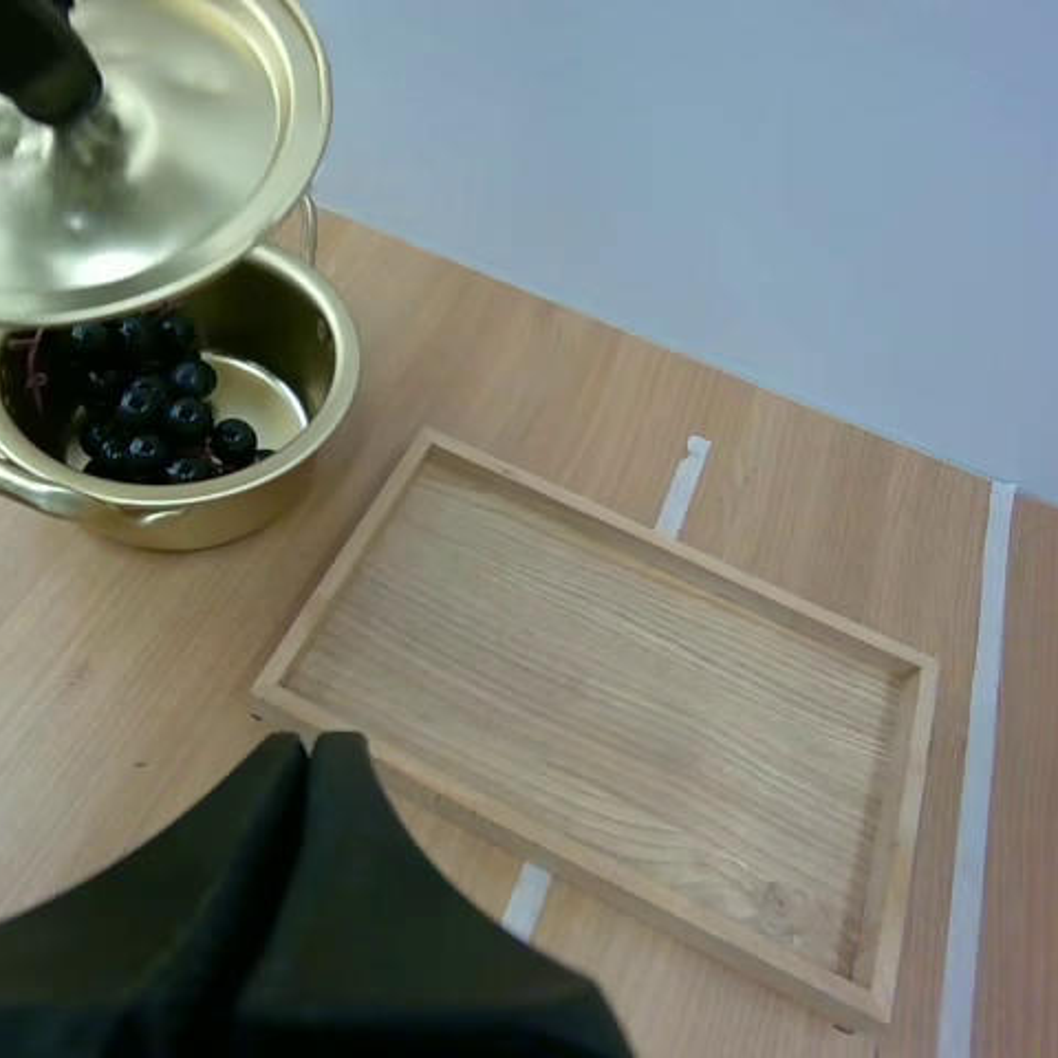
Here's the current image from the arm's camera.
What's the 3D distance the pot at 175,527 to the wooden tray at 583,640?
a) 77 mm
b) 119 mm
c) 50 mm
d) 185 mm
Answer:
d) 185 mm
Checking: how far is the grapes at 153,406 from my camera right now?
a) 375 mm
b) 202 mm
Answer:
a) 375 mm
